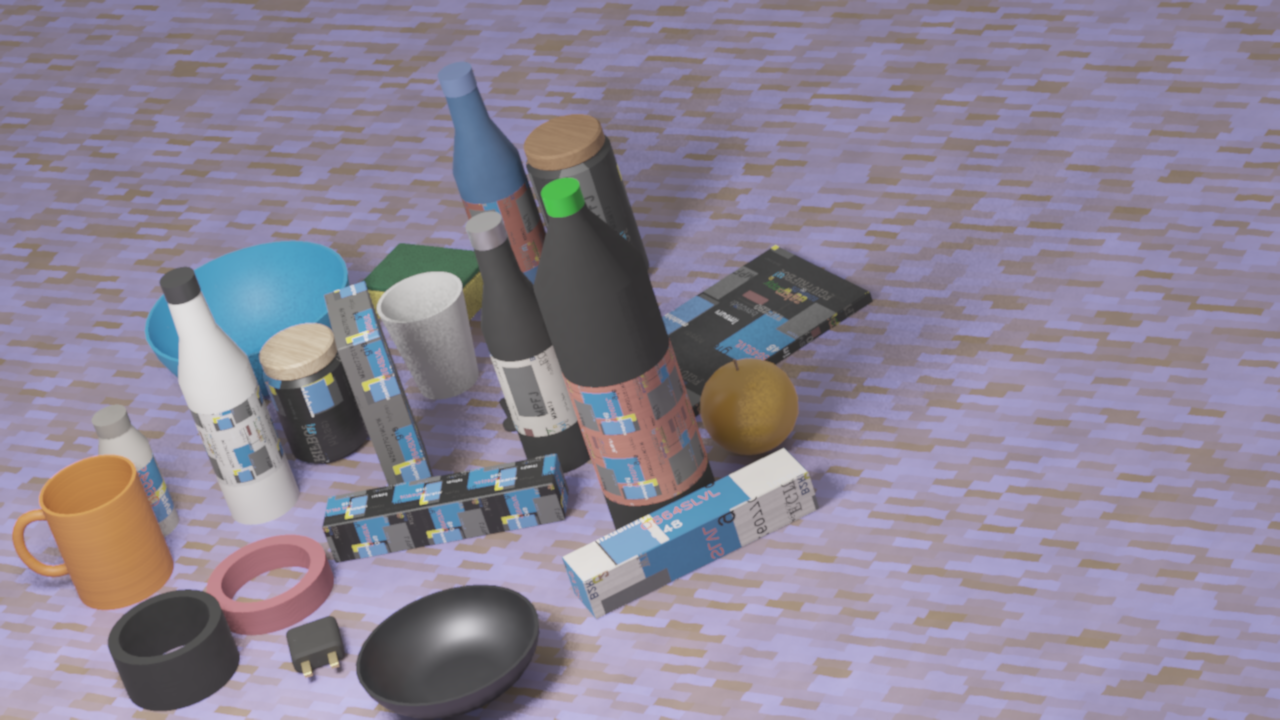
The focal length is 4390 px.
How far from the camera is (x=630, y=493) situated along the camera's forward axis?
135.71 inches

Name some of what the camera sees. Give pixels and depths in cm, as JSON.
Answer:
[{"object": "box", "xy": [690, 533], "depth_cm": 341.1}]

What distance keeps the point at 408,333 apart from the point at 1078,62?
2.206 ft

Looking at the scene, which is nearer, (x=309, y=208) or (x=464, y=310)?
(x=464, y=310)

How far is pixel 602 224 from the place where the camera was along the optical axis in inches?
132.24

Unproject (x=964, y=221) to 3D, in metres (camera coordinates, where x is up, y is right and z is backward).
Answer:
(0.118, 0.277, -3.745)

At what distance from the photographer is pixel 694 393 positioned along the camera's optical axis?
3.62 meters

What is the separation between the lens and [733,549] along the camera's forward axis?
11.267ft

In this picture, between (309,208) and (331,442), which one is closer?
(331,442)

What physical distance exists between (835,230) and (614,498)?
0.44 meters

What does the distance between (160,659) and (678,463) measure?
1.425ft

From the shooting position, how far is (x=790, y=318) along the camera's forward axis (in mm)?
3674

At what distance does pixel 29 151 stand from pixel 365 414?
2.958ft

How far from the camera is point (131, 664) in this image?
11.308 ft

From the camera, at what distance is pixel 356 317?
354.3 centimetres

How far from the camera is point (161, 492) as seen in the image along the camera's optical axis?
3664mm

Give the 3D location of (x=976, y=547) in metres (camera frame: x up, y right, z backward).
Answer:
(-0.143, 0.257, -3.353)

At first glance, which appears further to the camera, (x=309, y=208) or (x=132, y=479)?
(x=309, y=208)
